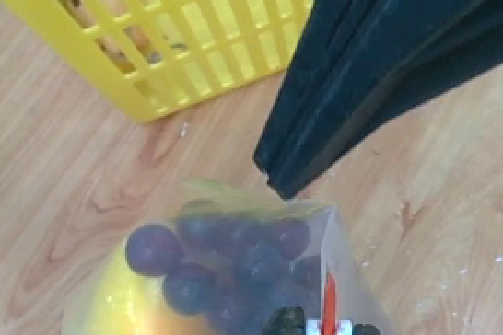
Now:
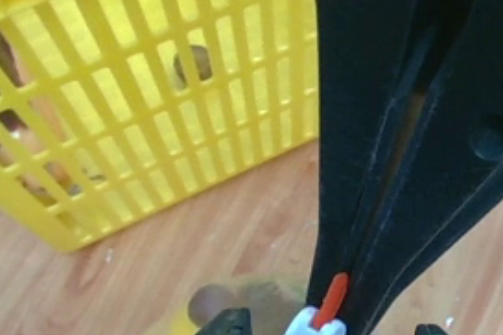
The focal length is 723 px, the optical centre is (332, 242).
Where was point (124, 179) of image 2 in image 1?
[205, 50]
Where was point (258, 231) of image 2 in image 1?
hidden
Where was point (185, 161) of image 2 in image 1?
[270, 35]
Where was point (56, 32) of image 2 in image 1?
out of view
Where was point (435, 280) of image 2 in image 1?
out of view
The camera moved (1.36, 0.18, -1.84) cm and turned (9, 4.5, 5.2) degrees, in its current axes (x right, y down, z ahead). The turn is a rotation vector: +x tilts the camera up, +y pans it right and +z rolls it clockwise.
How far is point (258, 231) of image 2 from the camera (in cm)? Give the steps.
Match in image 1: hidden, so can't triangulate
Depth by eye ≈ 46.5 cm
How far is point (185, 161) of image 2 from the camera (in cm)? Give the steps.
Match in image 1: (270, 35)
Lens distortion: small
Corrected for the turn = (270, 35) rotated by (-9, -4.5, -5.2) degrees = (202, 161)
Parallax in x = 202 − 185 = 17 px
Pixels from centre = 202 − 332 = -130 px
Depth = (focal length × move right − pixels from centre × move ahead) ÷ parallax = (723 × 1.36 − (-130) × (-1.84)) ÷ 17 = (983.28 − 239.2) ÷ 17 = 744.08 ÷ 17 = 43.8 cm
